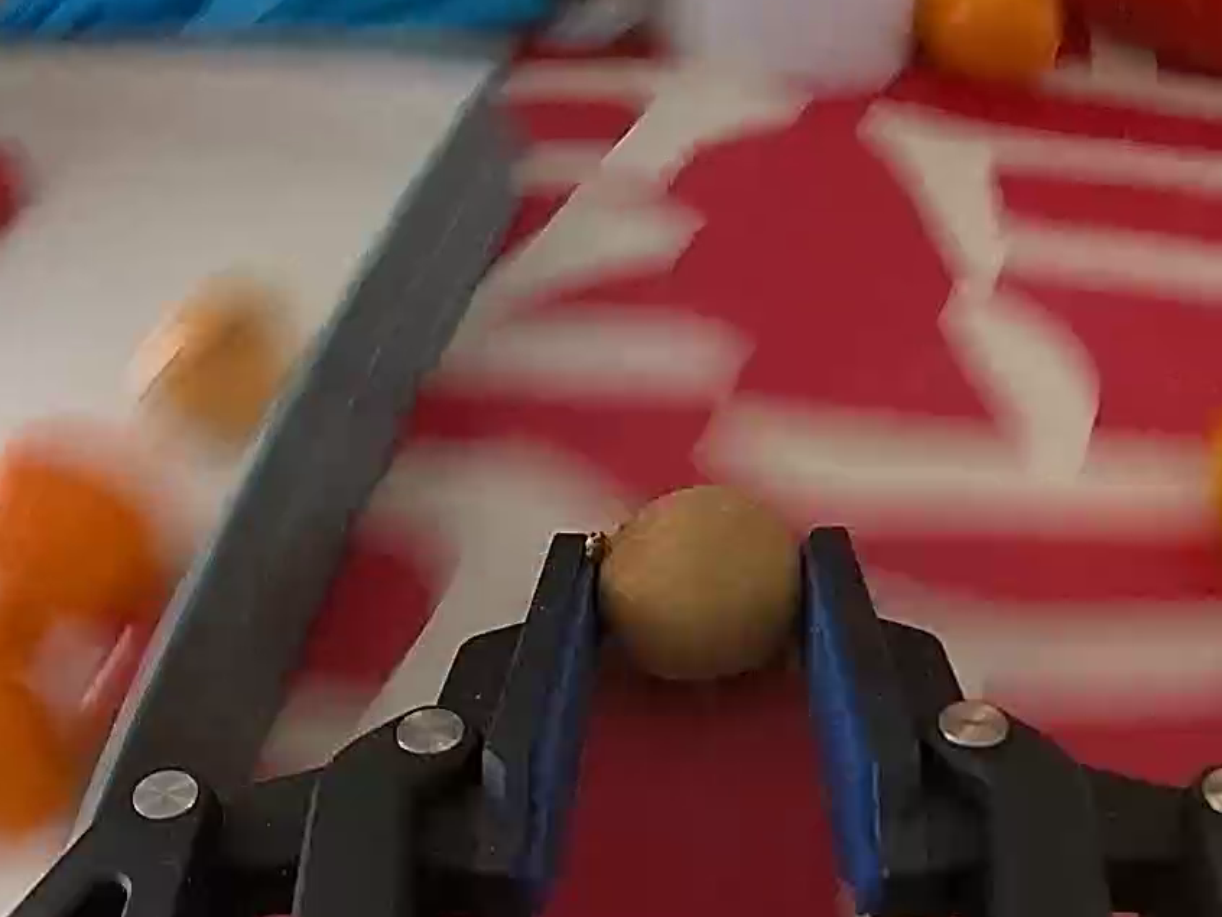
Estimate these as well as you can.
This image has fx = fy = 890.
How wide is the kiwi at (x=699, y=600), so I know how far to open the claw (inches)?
Approximately 1.0 in

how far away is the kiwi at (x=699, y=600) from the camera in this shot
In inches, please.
Approximately 3.9 in

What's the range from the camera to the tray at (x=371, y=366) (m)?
Approximately 0.126 m

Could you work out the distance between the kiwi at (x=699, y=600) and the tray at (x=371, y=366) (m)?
Approximately 0.061 m

